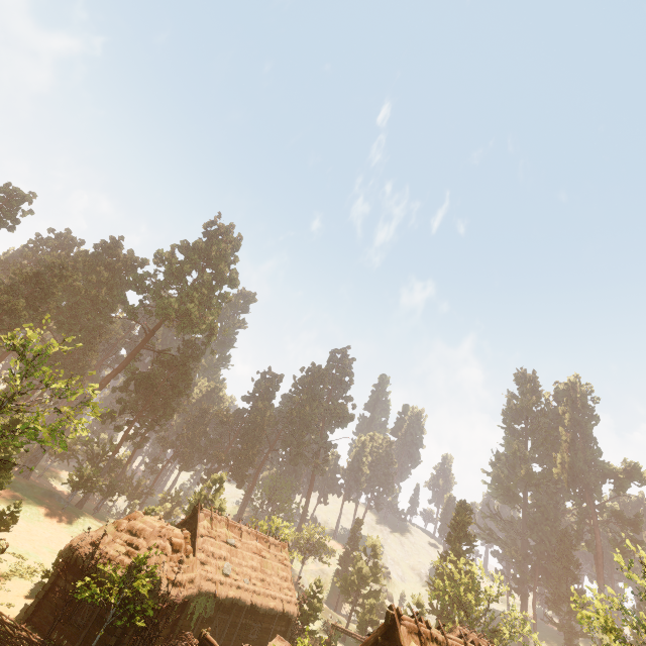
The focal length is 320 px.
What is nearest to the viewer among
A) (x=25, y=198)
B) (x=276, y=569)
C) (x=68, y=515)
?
(x=276, y=569)

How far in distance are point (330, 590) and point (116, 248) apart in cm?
8034

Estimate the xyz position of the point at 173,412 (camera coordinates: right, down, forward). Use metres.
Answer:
(-27.26, 16.25, 58.75)

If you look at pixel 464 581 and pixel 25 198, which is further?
pixel 25 198

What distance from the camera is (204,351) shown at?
63312mm

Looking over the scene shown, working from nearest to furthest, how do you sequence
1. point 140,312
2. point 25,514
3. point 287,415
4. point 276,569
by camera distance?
point 276,569
point 25,514
point 287,415
point 140,312

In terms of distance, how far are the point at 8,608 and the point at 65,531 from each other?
21.6m

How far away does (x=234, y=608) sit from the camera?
26.0 metres

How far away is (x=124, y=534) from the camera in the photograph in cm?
2102

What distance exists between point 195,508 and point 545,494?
85494 millimetres

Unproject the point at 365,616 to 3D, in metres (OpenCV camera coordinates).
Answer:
(5.51, 37.67, 41.50)

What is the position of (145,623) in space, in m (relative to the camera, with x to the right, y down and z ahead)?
(-9.34, 15.83, 17.03)

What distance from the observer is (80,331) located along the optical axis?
53062 mm

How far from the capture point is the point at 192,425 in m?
67.2

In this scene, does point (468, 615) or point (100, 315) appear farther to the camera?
point (100, 315)

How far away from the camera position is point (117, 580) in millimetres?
18188

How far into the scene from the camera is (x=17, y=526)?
1248 inches

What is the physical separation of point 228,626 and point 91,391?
852 inches

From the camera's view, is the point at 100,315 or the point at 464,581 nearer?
the point at 464,581

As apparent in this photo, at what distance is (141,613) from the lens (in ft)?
59.5

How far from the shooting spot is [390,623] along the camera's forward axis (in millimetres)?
15781

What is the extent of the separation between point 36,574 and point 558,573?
84125 millimetres

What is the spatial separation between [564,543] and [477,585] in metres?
43.2
